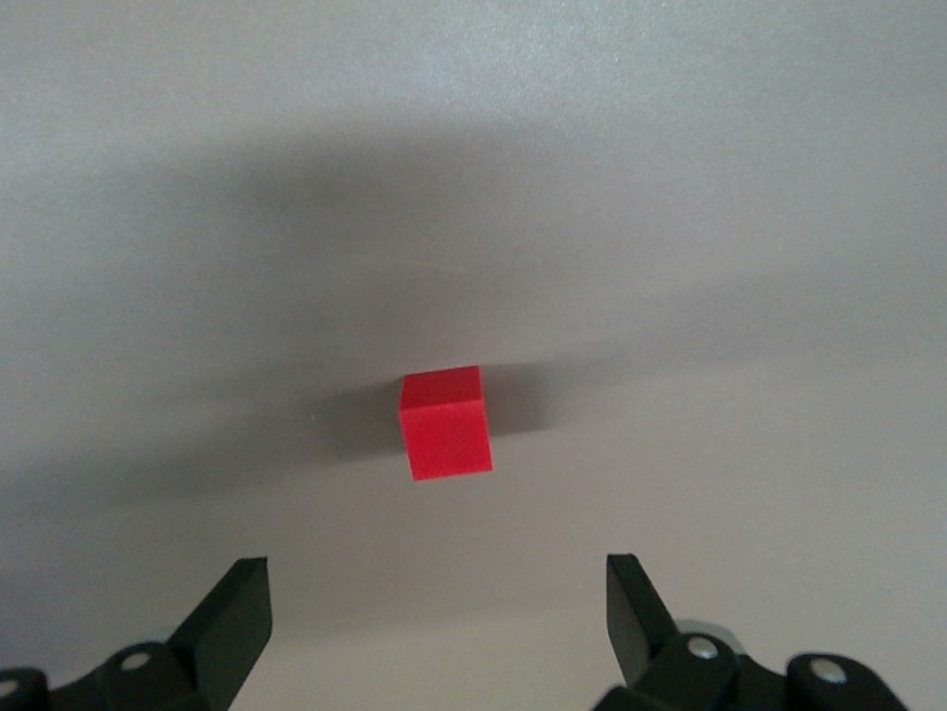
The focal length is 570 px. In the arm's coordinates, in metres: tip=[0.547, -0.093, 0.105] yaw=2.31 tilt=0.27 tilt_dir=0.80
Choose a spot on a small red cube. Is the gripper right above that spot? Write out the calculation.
Small red cube: at (446, 430)
Going straight down, the gripper lands at: (444, 430)
Error right in the picture ≈ 0.000 m
Error up in the picture ≈ 0.000 m
Picture right, in the arm's axes = (cos(yaw), sin(yaw)) = (cos(2.31), sin(2.31)) = (-0.674, 0.739)
Picture up, in the arm's axes = (-sin(yaw), cos(yaw)) = (-0.739, -0.674)
Move = error right × picture right + error up × picture up = 0.000 × (-0.674, 0.739) + 0.000 × (-0.739, -0.674) = (0.000, 0.000) m
New position = tip + move = (0.547, -0.093) + (0.000, 0.000) = (0.547, -0.093) m
Distance to move = √(0.000² + 0.000²) = 0.000 m
Lined up (within 0.02 m)? 0.000 < 0.02, so yes
